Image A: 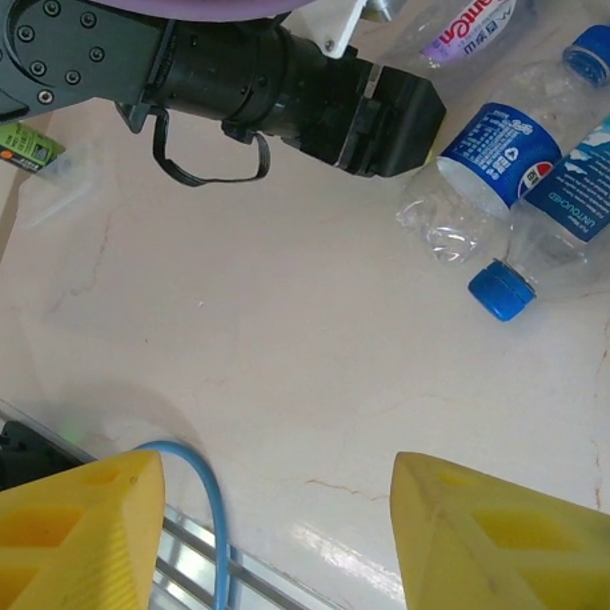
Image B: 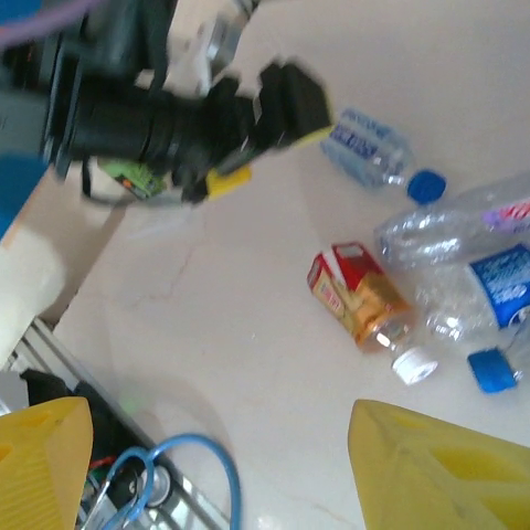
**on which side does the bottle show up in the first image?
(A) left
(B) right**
(B) right

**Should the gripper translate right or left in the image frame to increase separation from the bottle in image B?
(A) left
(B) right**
(A) left

